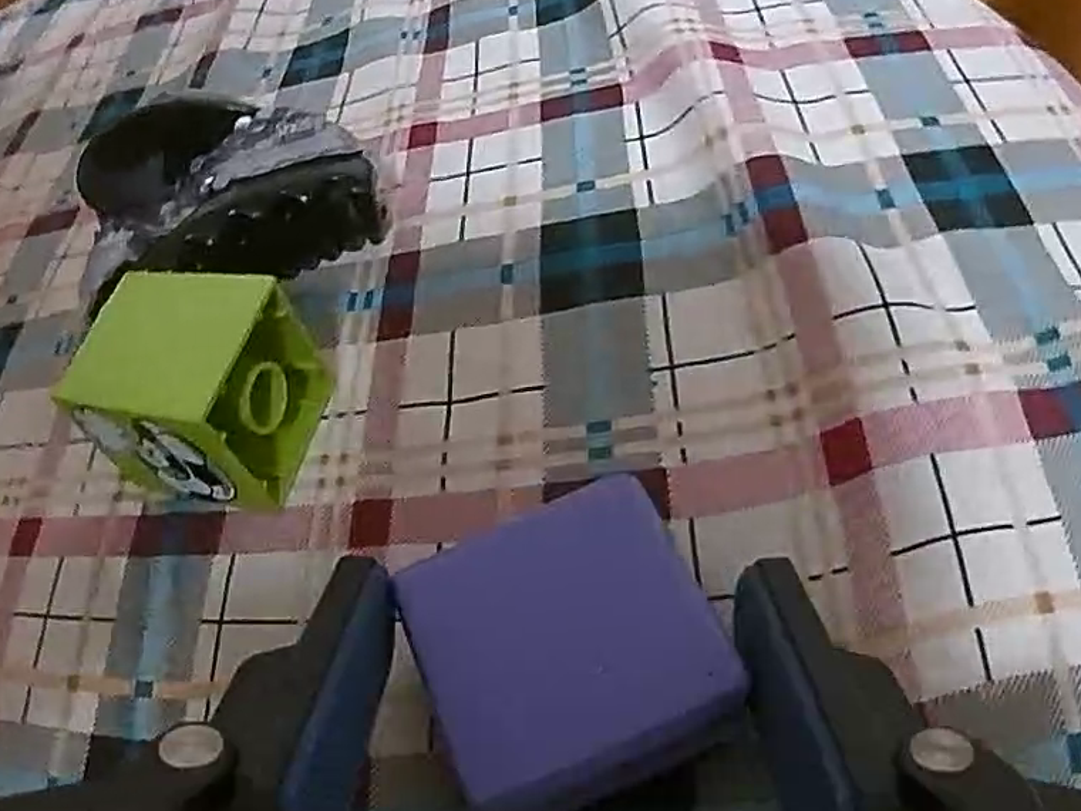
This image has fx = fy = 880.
[request] If a robot used the green block at pixel x=196, y=377's position as its estimate of where the purple square block at pixel x=576, y=660 is, which way would that estimate be off in the image, left or right?
[reply] left
[request] Dragging the mouse pointer from the green block at pixel x=196, y=377 to the purple square block at pixel x=576, y=660 in this image, which way would it move, left or right?
[reply] right
